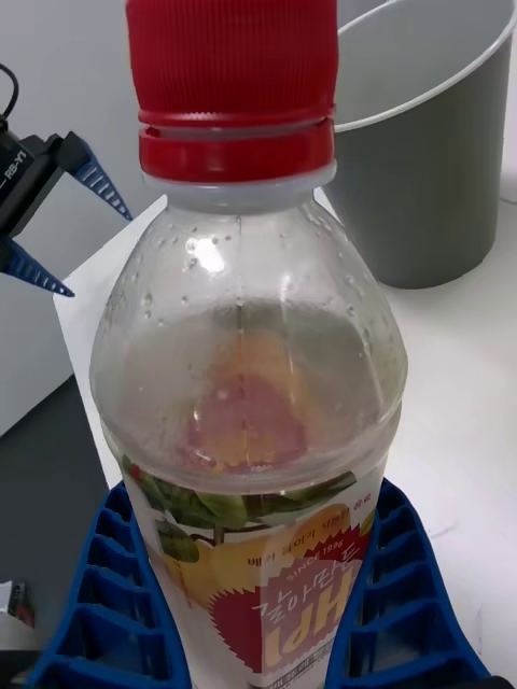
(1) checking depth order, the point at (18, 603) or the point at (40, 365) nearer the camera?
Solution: point at (18, 603)
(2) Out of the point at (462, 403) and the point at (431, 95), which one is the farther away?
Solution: point at (462, 403)
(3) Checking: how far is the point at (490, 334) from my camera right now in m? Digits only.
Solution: 0.420
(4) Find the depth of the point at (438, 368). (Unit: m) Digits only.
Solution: 0.426
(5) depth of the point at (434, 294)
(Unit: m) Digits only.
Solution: 0.478
